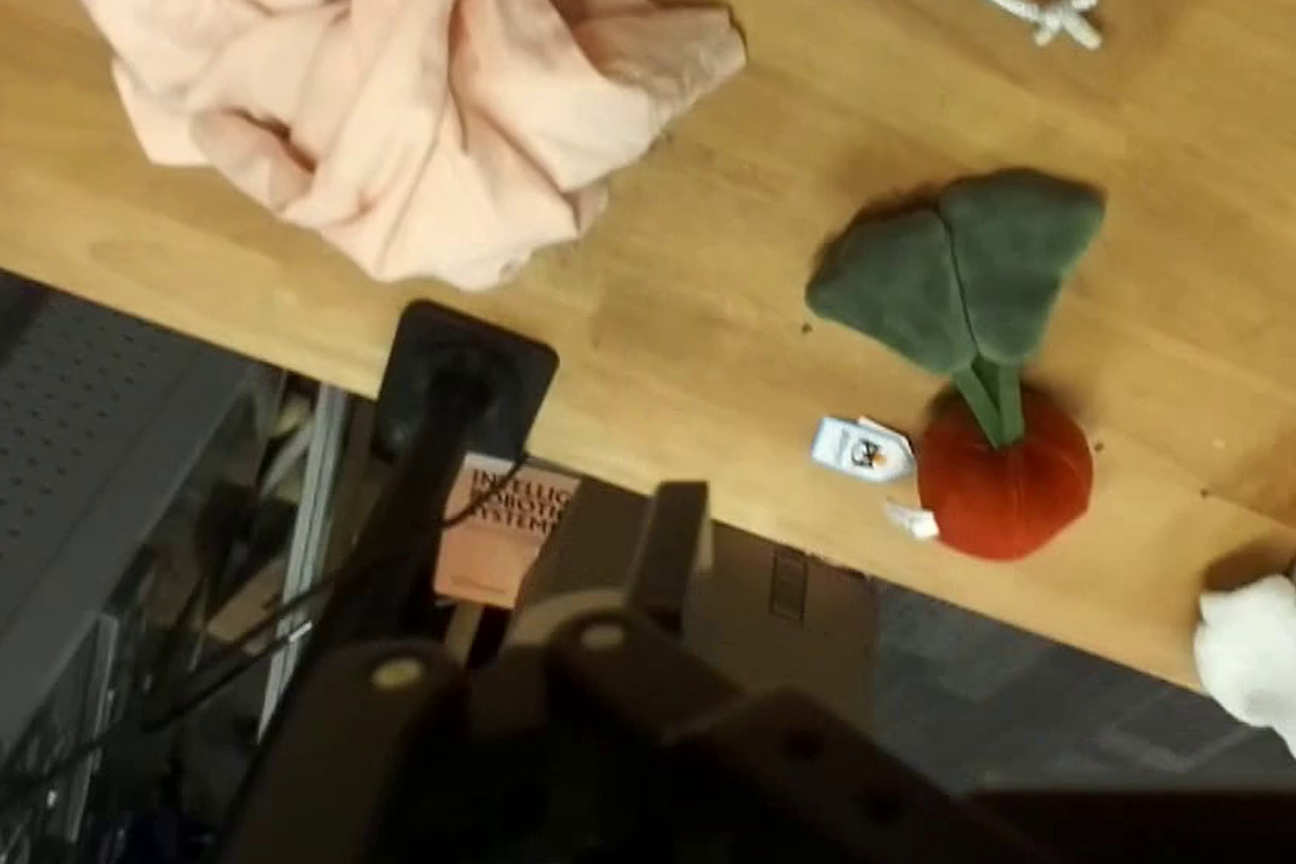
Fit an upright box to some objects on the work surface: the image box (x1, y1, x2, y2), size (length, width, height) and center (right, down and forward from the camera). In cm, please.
- red plush cherry toy: [918, 390, 1094, 560], [7.8, 4.4, 6.7], [16.4, 1.4, 51.8] cm

